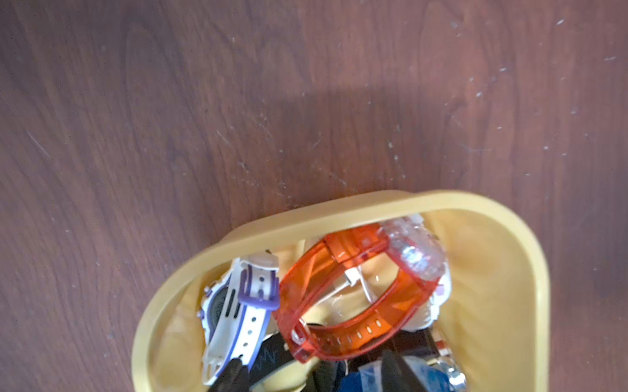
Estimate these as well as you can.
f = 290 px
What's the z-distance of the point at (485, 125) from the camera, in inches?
6.5 inches
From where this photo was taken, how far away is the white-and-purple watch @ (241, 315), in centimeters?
12.3 centimeters
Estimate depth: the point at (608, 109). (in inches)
6.7 inches
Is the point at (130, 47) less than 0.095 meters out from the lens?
No
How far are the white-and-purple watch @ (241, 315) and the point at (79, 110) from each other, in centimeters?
12.3 centimeters
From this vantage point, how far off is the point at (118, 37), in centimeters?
13.9 centimeters
